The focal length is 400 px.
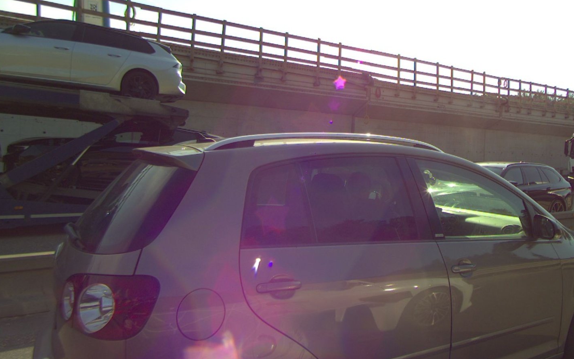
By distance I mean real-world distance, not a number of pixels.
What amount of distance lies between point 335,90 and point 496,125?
12.9 m

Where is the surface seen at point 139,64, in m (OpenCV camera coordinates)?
(-2.91, -2.20, 7.99)

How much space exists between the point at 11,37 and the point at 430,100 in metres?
18.3

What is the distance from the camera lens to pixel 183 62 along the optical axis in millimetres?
8452

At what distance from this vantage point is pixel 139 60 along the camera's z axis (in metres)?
7.98

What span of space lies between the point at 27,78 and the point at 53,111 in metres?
1.70

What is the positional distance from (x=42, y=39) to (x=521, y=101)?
2553cm

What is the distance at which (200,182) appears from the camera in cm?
160

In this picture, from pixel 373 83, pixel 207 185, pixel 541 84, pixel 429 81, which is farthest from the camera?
pixel 541 84

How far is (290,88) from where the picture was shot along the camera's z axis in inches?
653

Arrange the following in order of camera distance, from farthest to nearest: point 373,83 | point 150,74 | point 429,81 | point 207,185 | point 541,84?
point 541,84 > point 429,81 > point 373,83 > point 150,74 > point 207,185

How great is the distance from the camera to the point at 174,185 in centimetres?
160

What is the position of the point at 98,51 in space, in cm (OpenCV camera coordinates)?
(-357, -233, 769)

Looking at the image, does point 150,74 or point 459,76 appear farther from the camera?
point 459,76

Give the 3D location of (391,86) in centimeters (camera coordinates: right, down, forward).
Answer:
(518, -438, 1911)

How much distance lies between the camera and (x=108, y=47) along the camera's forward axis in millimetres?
7802

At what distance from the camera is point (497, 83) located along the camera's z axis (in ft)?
74.2

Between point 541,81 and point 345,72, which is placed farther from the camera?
point 541,81

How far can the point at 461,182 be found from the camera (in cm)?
237

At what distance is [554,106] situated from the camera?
2569 centimetres

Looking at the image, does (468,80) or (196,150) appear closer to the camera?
(196,150)

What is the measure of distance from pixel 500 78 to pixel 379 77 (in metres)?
9.61

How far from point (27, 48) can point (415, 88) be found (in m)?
17.1
